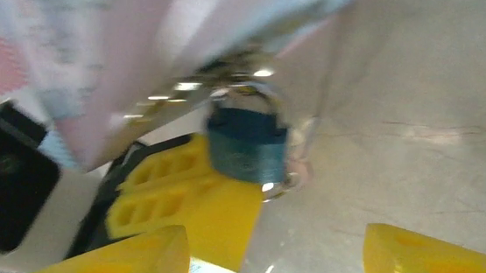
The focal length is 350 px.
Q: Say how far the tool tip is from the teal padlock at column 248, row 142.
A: 0.03 m
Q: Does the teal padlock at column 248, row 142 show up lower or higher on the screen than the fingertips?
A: higher
